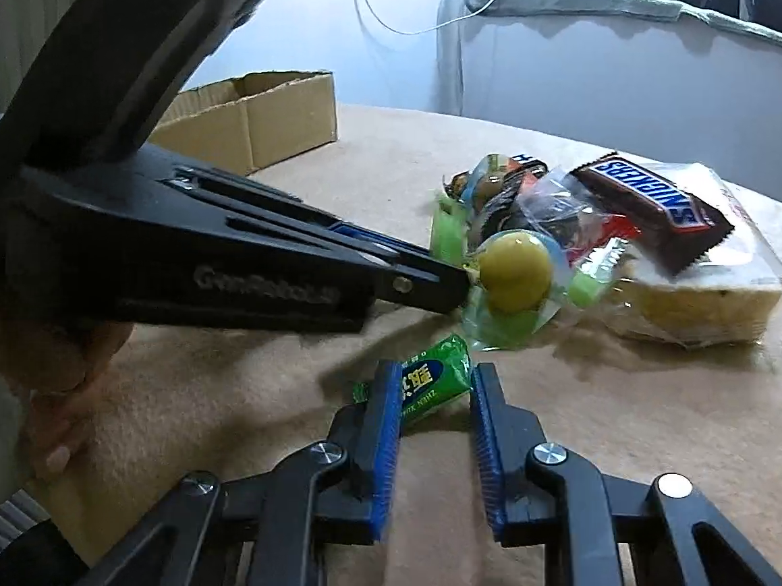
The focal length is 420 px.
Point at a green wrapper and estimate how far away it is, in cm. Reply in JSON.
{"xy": [434, 377], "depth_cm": 12.6}
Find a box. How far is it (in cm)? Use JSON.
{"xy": [246, 124], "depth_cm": 27.6}
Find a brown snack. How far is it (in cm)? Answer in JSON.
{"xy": [681, 228], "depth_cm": 13.8}
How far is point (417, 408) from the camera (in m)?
0.121
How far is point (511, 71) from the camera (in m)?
0.755
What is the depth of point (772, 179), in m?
0.560
